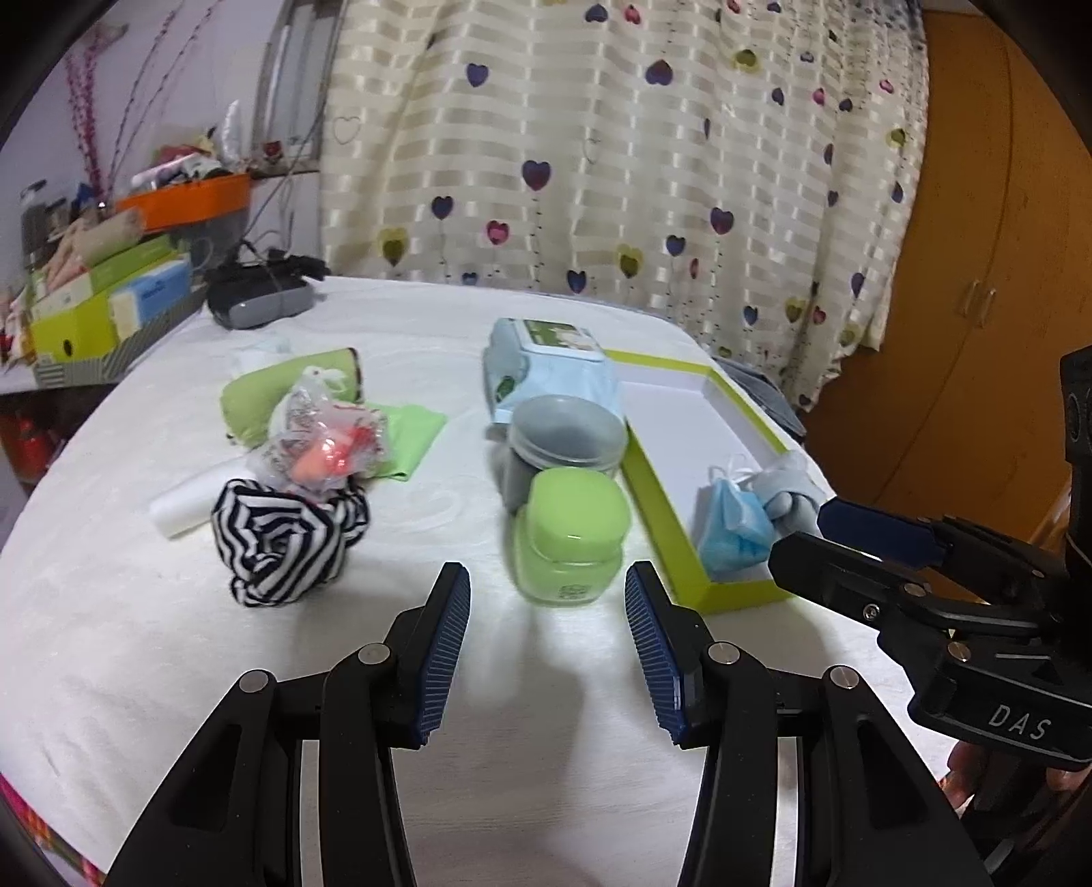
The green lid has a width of 5 cm.
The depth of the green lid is 19 cm.
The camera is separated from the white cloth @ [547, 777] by 14 cm.
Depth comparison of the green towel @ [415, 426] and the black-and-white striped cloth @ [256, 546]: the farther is the green towel.
